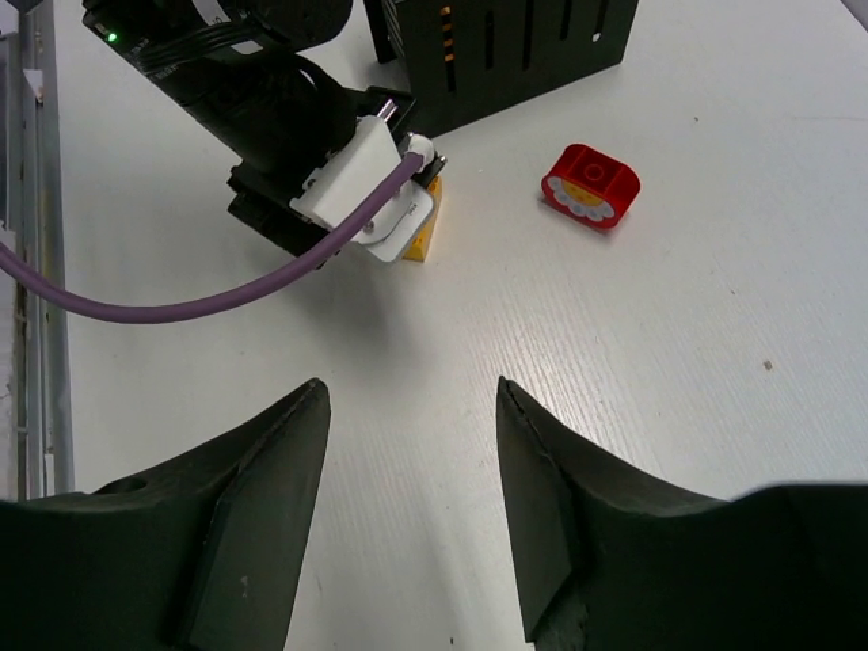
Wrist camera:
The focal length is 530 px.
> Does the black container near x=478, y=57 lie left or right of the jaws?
My answer: right.
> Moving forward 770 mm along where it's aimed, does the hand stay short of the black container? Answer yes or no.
No.
